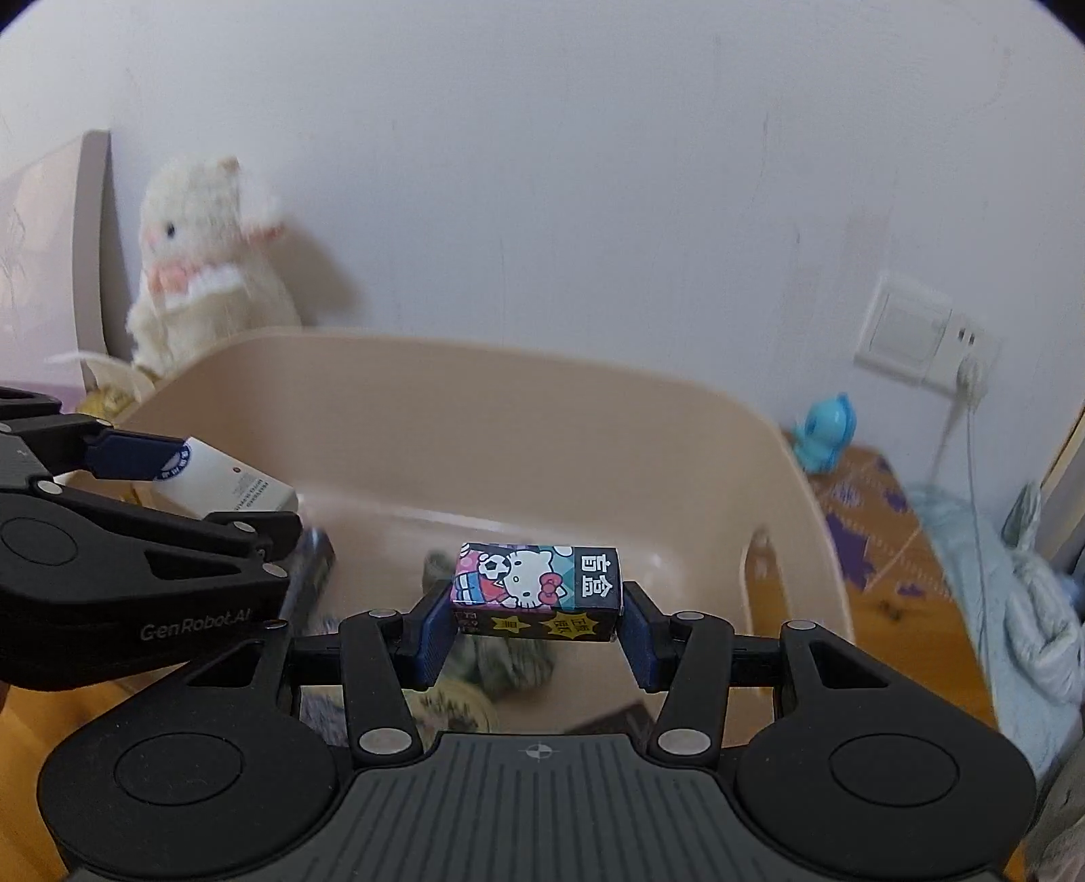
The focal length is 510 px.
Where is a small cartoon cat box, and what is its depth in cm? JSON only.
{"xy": [540, 592], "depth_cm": 12.9}
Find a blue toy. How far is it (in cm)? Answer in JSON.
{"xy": [826, 430], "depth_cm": 36.9}
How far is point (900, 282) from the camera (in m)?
0.33
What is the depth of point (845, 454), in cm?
42.3
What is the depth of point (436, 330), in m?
0.43
